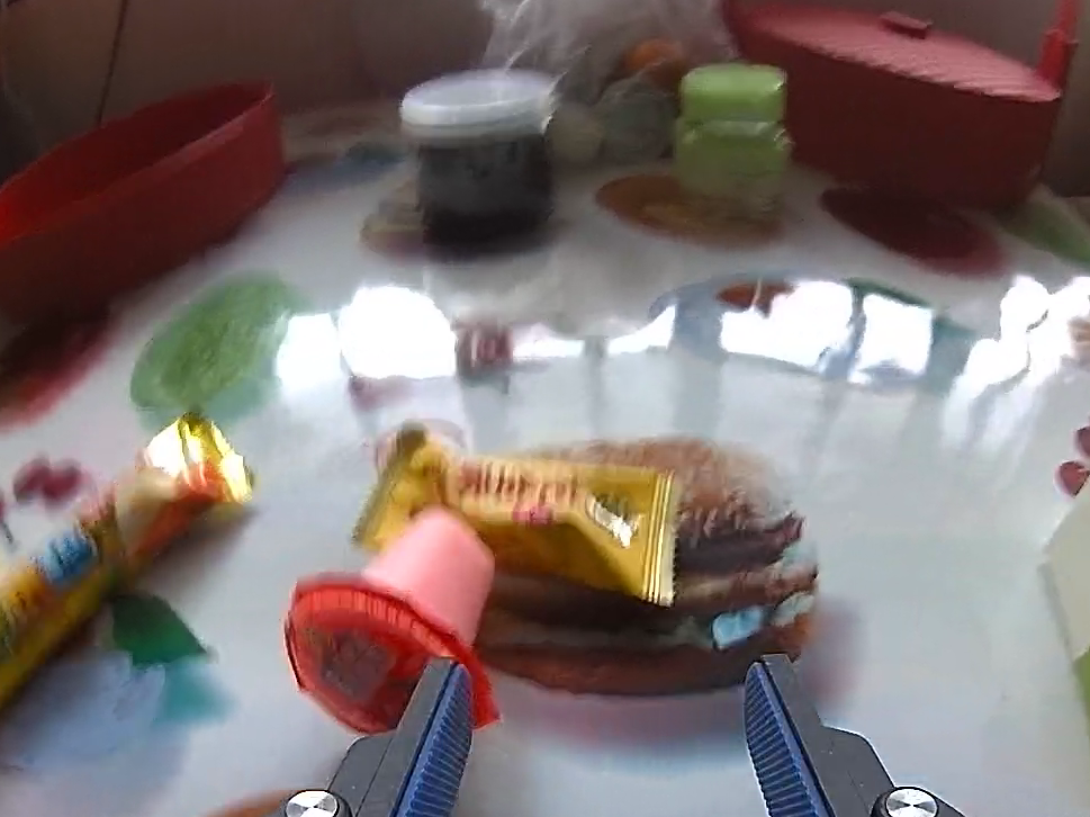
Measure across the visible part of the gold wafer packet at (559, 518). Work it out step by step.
Physical size ≈ 8.0 cm
Edges: (377, 483), (674, 540)
Size in the image = √((674 - 377)² + (540 - 483)²) = 302 px
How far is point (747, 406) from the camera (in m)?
0.216
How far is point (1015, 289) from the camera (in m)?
0.271
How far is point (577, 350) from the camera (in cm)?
23.5
